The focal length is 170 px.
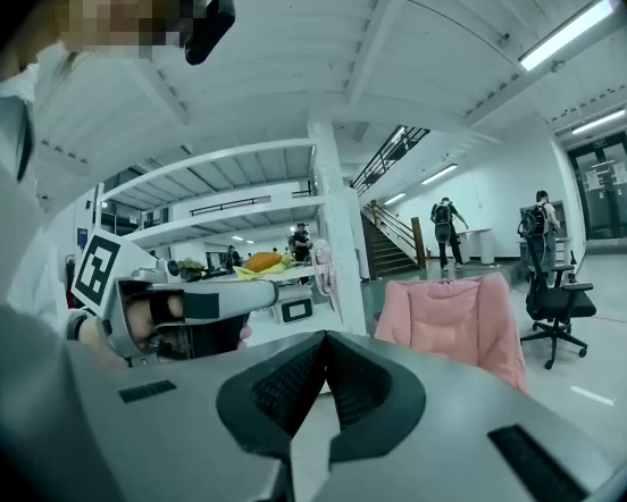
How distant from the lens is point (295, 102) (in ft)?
4.957

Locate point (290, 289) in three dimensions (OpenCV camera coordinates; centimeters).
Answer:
(-17.2, 27.7, 123.2)

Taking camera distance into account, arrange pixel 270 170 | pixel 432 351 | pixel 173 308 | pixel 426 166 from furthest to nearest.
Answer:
pixel 426 166 > pixel 270 170 > pixel 432 351 > pixel 173 308

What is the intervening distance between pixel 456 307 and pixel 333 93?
2.315 metres

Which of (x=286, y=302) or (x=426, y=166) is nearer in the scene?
(x=286, y=302)

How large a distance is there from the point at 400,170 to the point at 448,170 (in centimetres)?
122.8

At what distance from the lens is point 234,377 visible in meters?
0.058

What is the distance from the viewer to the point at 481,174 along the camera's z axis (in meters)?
2.475

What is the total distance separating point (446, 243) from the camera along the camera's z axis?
306.3cm

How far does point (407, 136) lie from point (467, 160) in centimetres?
153.7

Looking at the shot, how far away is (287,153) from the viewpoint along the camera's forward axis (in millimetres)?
1135

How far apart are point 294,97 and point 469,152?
3.868 meters

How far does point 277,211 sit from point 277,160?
453 mm

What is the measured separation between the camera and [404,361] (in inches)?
2.48

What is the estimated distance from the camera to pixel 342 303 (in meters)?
1.443

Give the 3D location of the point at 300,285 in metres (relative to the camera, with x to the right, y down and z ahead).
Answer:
(-0.100, 0.261, 1.275)

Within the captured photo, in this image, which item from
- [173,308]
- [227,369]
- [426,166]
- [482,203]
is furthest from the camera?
[426,166]

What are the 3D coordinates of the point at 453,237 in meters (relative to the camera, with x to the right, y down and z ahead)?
(2.957, -0.276, 2.943)

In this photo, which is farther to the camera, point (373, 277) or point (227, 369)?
point (373, 277)

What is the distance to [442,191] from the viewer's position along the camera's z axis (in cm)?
367.0

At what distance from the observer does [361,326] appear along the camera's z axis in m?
1.448

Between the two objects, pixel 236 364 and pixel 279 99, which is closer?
pixel 236 364

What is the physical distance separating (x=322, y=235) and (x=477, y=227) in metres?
3.776
